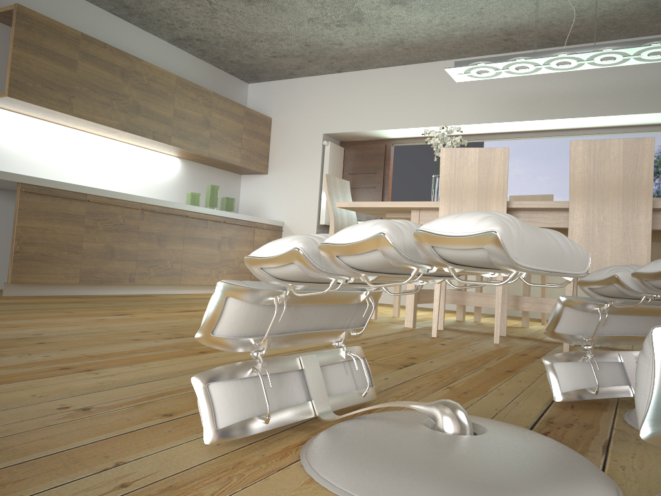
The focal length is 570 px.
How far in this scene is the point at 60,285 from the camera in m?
4.10

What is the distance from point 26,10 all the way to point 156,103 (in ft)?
4.24

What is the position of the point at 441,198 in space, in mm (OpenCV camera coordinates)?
(605, -176, 3125)

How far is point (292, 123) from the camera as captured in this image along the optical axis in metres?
6.50

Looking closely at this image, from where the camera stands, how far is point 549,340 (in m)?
3.30

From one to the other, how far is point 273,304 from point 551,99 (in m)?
4.77

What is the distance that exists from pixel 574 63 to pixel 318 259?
3.32 metres

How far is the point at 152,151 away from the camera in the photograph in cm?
557

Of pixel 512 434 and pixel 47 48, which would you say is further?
pixel 47 48

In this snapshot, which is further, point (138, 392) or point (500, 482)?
point (138, 392)

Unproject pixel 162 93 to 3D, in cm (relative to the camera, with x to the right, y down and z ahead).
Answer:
(-151, -123, 516)

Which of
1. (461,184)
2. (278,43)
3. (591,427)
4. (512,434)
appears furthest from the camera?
(278,43)

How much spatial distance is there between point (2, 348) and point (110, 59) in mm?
3369

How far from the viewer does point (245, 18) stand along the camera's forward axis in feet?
16.4

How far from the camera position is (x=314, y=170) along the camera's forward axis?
630 centimetres

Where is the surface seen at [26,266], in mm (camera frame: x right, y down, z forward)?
(-2017, 236, 3800)

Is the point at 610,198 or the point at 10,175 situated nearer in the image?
the point at 610,198

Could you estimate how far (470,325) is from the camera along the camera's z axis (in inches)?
153

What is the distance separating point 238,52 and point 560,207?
397 cm

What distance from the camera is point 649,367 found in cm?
61

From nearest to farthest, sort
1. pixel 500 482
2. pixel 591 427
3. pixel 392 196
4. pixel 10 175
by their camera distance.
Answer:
pixel 500 482
pixel 591 427
pixel 10 175
pixel 392 196

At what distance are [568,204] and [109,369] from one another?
91.7 inches

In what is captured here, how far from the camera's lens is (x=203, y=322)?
1.02 meters
